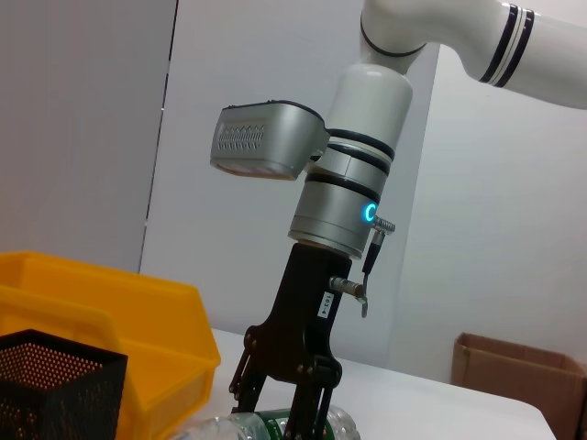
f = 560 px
closer one (the surface at (76, 144), the cardboard box near (514, 379)): surface at (76, 144)
est. distance the surface at (581, 116) to the cardboard box near (514, 379) (feet): 4.0
distance from camera to the surface at (581, 116) (feet): 8.4
more distant: the surface at (59, 426) or the surface at (456, 120): surface at (456, 120)
depth reading for the surface at (105, 288) (feet): 1.7
more remote of the surface at (475, 159) and the surface at (52, 217): surface at (475, 159)
estimated 3D distance, the surface at (59, 426) to the surface at (52, 217) (feet): 1.4
